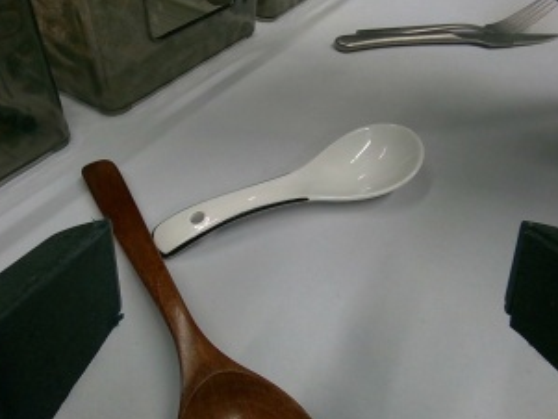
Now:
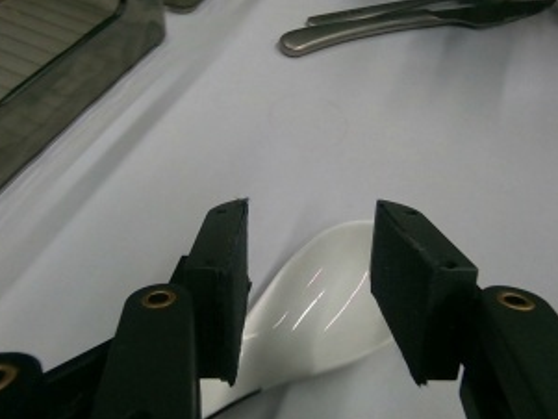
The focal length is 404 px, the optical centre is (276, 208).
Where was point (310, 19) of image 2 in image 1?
[358, 31]
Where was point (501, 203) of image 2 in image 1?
[492, 145]
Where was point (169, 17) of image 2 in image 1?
[257, 21]
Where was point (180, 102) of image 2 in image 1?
[262, 68]
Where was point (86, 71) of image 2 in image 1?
[205, 37]
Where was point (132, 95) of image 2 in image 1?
[230, 61]
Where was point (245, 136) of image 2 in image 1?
[305, 89]
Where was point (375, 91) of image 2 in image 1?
[403, 75]
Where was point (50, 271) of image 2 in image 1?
[174, 140]
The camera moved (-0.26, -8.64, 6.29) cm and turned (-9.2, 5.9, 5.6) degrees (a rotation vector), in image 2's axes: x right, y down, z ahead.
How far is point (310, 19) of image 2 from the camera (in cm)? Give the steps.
Same point in image 1: (358, 31)
Lens distortion: small
With the camera's turn undone = (358, 31) rotated by (9.2, -5.9, -5.6) degrees = (299, -56)
Parallax in y = -56 - 19 = -75 px
Pixels from centre = -56 - 208 = -264 px
Depth = (focal length × move down - pixels from centre × move ahead) / parallax = (404 × (-8.64) - (-264) × 6.29) / (-75) = (-3490.56 - (-1660.56)) / (-75) = -1830 / (-75) = 24.4 cm
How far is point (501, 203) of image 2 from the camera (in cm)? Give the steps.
Same point in image 1: (492, 145)
Lens distortion: small
With the camera's turn undone = (492, 145) rotated by (9.2, -5.9, -5.6) degrees = (439, 62)
Parallax in y = 62 - 203 = -141 px
Pixels from centre = 62 - 208 = -146 px
Depth = (focal length × move down - pixels from centre × move ahead) / parallax = (404 × (-8.64) - (-146) × 6.29) / (-141) = (-3490.56 - (-918.34)) / (-141) = -2572.22 / (-141) = 18.2 cm
